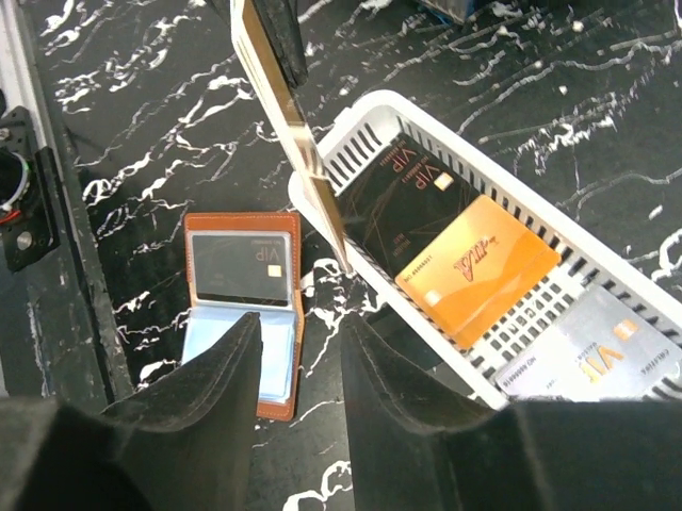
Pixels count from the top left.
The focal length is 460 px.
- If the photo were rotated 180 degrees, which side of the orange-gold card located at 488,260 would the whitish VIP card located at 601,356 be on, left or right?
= left
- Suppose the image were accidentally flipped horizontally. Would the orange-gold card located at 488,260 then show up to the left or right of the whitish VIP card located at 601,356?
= right
